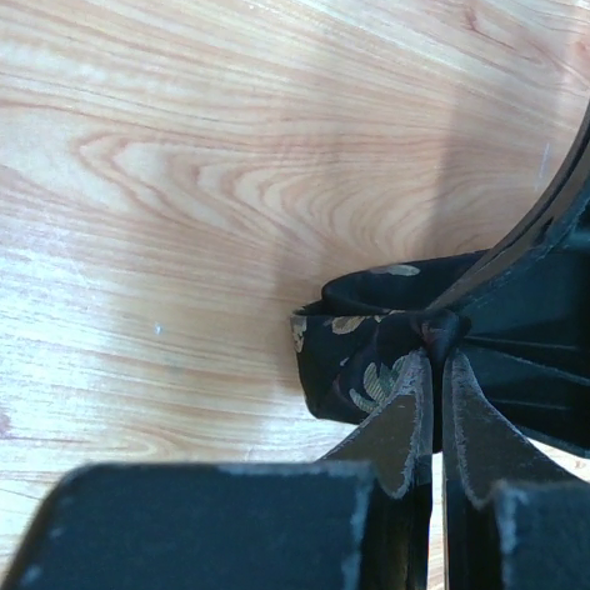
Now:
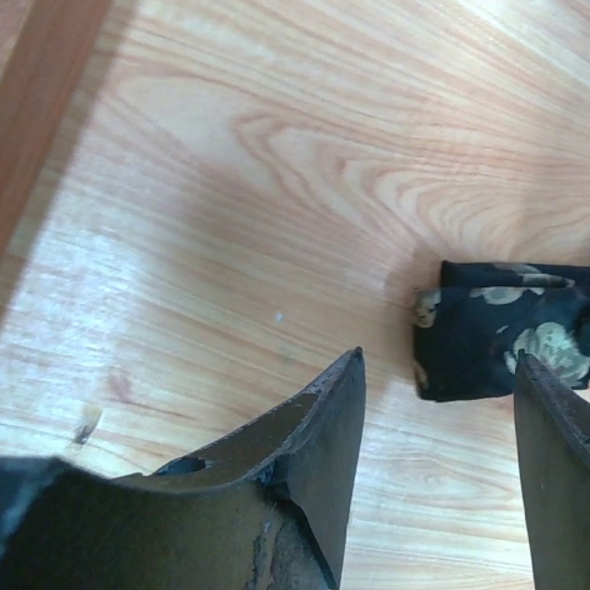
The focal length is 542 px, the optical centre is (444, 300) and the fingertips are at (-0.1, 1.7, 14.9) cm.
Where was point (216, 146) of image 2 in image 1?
[58, 172]
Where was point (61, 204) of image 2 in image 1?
out of view
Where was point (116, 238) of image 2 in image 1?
out of view
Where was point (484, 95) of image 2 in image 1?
[332, 84]
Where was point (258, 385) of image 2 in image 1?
[147, 398]
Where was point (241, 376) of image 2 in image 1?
[129, 393]
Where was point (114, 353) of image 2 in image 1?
out of view
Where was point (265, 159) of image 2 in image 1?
[114, 177]
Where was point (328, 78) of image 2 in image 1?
[165, 88]
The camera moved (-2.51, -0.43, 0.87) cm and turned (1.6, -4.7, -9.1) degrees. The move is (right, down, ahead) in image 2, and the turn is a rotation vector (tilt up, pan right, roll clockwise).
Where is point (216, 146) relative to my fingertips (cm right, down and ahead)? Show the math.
In image 1: (58, 172)
Lens distortion: small
Corrected for the turn = (58, 172) rotated by (-1.6, 4.7, 9.1) degrees = (146, 141)
Disparity in x = 146 - 216 = -70 px
Pixels from centre = 146 - 444 = -298 px
Depth = (focal length × move right - pixels from centre × move ahead) / disparity = (542 × (-2.51) - (-298) × 0.87) / (-70) = (-1360.42 - (-259.26)) / (-70) = -1101.16 / (-70) = 15.7 cm
Right of the camera = (x - centre x) × depth / focal length = (216 - 444) × 15.7 / 542 = -6.6 cm
Down from the camera = (y - centre y) × depth / focal length = (146 - 300) × 15.7 / 542 = -4.5 cm
Offset = (right, down, depth) - fingertips = (-6.6, -4.5, 15.7) - (-0.1, 1.7, 14.9) = (-6.5, -6.2, 0.8) cm
Between the fingers? no
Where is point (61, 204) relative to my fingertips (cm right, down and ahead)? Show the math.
In image 1: out of view, so can't triangulate
Depth ≈ 13.7 cm
Right of the camera = (x - centre x) × depth / focal length = (61 - 444) × 13.7 / 542 = -9.7 cm
Down from the camera = (y - centre y) × depth / focal length = (204 - 300) × 13.7 / 542 = -2.4 cm
Offset = (right, down, depth) - fingertips = (-9.7, -2.4, 13.7) - (-0.1, 1.7, 14.9) = (-9.6, -4.1, -1.2) cm
Between the fingers? no
